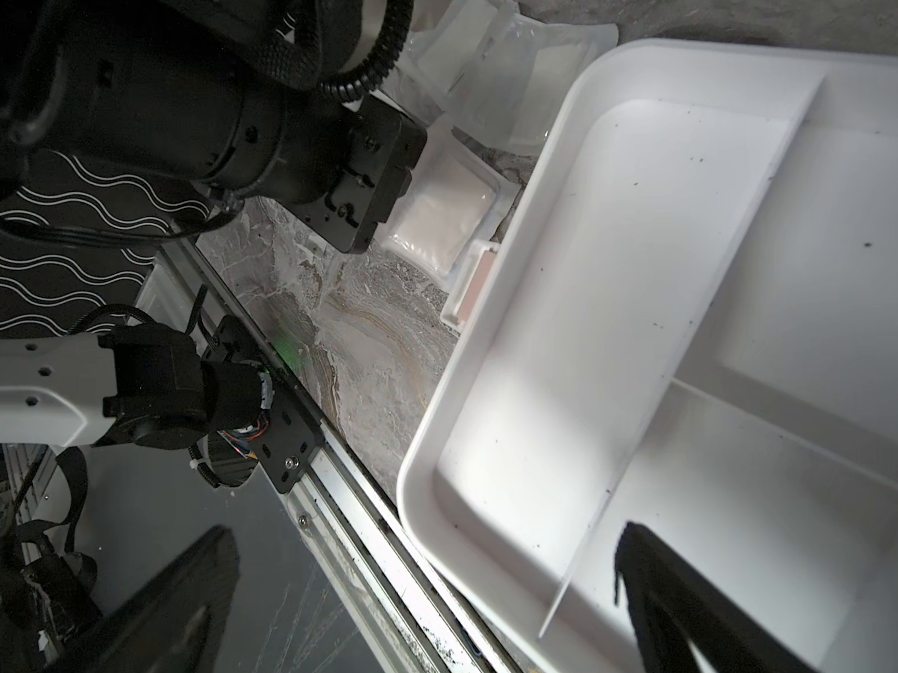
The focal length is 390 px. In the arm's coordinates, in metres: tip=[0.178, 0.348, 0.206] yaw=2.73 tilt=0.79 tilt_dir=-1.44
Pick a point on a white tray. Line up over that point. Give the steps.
White tray: at (787, 424)
Where the gripper would land: (531, 486)
Offset right in the picture ≈ 0.093 m
Offset up in the picture ≈ 0.029 m
Picture right, in the arm's axes = (cos(yaw), sin(yaw)) = (cos(2.73), sin(2.73)) = (-0.916, 0.400)
Picture up, in the arm's axes = (-sin(yaw), cos(yaw)) = (-0.400, -0.916)
Move = offset right × picture right + offset up × picture up = 0.093 × (-0.916, 0.400) + 0.029 × (-0.400, -0.916) = (-0.097, 0.011) m
Target = tip + move = (0.178, 0.348) + (-0.097, 0.011) = (0.081, 0.359) m
Distance to move = √((-0.097)² + 0.011²) = 0.098 m
Lined up already (within 0.02 m)? 0.098 ≥ 0.02, so no
